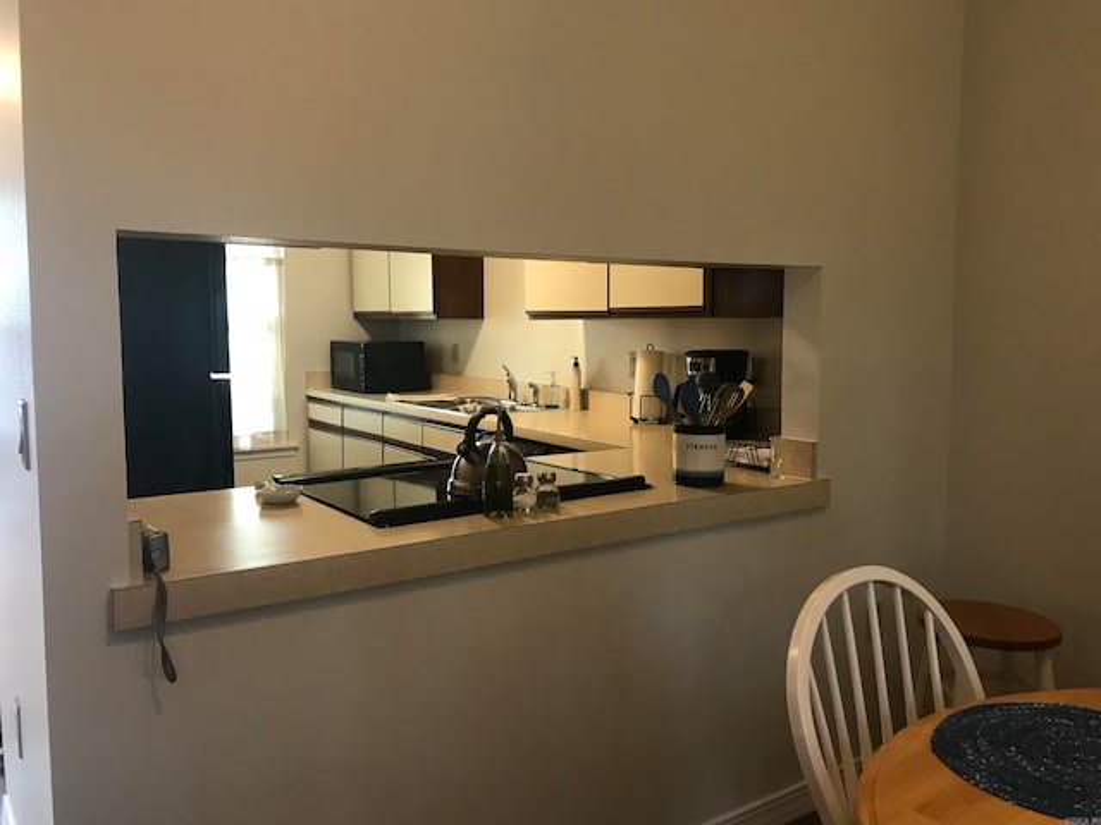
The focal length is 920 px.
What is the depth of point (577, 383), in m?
4.312
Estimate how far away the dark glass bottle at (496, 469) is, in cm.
204.7
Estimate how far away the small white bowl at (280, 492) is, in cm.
219.7
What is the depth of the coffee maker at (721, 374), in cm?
327.9
